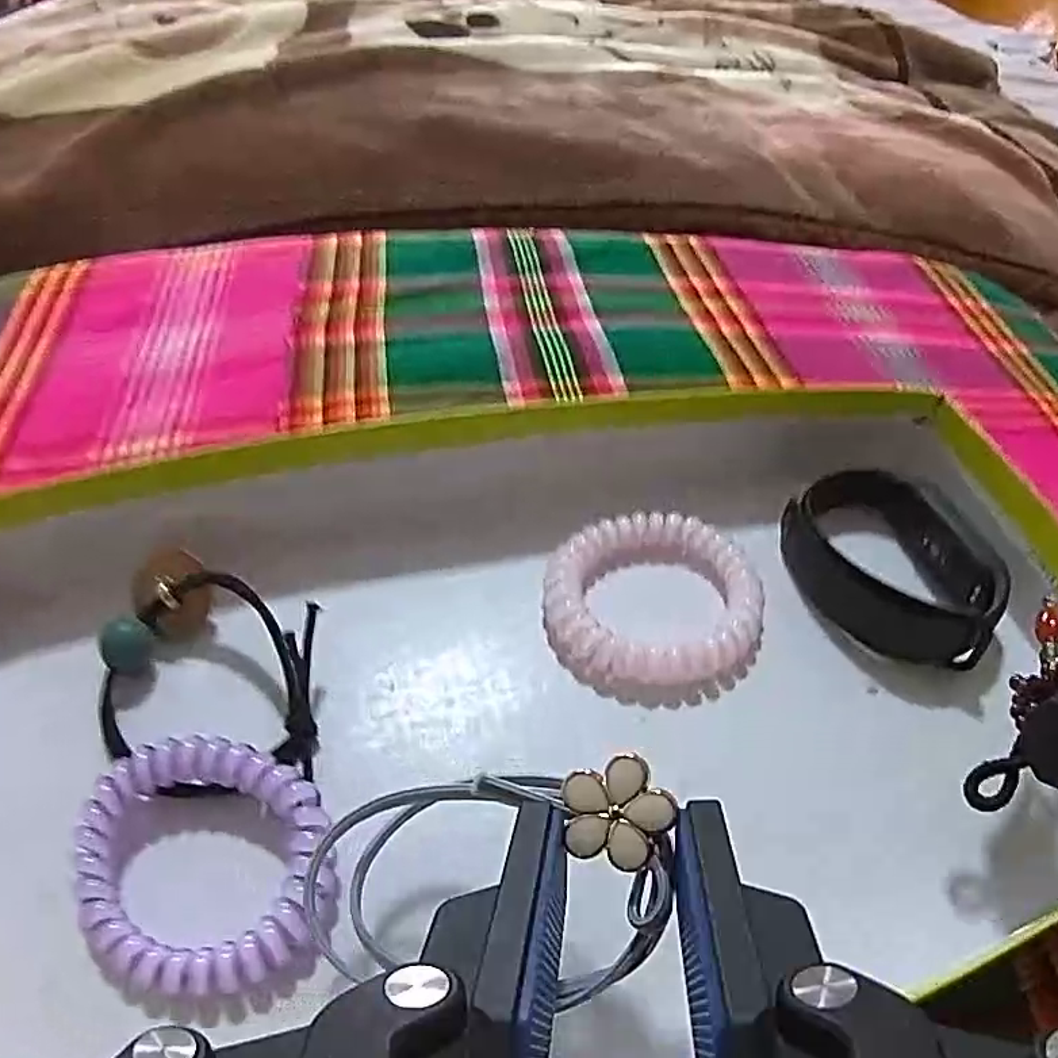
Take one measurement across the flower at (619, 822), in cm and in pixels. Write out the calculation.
Actual size ≈ 1.6 cm
Opposite edges: (601, 773), (638, 870)
Size in pixels = √((638 - 601)² + (870 - 773)²) = 104 px
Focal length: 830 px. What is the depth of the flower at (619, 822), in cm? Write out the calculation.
Depth = focal length × actual size / size in pixels = 830 × 1.6 / 104 = 12.8 cm
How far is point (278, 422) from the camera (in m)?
0.230
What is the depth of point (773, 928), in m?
0.089
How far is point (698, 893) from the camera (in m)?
0.096
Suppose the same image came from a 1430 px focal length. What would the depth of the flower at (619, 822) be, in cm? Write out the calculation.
Depth = focal length × actual size / size in pixels = 1430 × 1.6 / 104 = 22.0 cm
